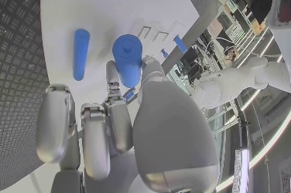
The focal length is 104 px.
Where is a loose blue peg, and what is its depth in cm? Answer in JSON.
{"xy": [80, 52], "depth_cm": 8.6}
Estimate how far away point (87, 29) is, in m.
0.089
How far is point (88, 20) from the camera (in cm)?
8.3
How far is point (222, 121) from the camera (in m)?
2.129
